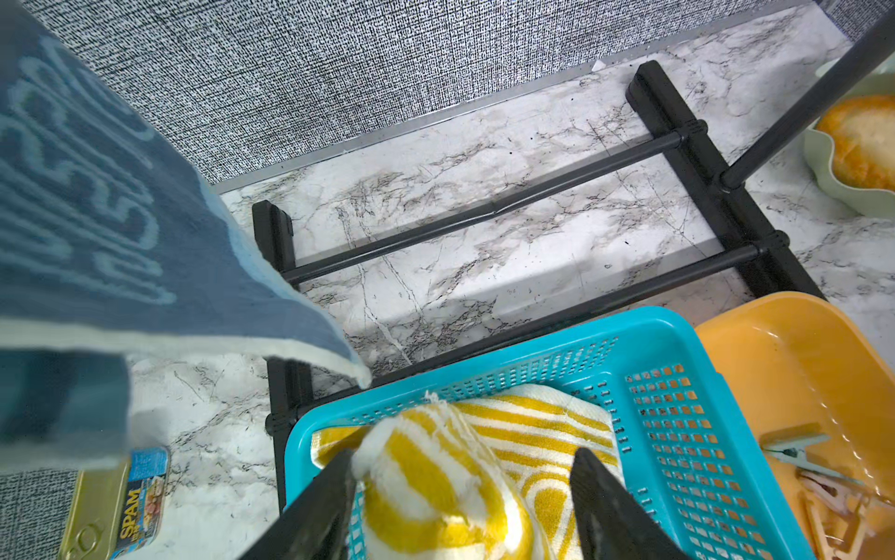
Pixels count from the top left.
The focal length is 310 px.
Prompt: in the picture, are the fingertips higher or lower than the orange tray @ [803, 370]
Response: Lower.

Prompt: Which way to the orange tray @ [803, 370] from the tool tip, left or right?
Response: right

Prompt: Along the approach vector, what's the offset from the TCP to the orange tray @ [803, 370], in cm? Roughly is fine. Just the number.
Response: 18

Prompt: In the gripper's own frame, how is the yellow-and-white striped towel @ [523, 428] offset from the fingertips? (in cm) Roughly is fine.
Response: right: 6, down: 13 and forward: 12

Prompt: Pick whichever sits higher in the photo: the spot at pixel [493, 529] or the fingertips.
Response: The fingertips.

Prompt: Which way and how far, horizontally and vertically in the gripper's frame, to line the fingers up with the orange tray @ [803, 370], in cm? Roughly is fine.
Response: right: 35 and down: 13

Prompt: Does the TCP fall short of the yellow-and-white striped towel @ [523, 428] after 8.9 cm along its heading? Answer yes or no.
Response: Yes.

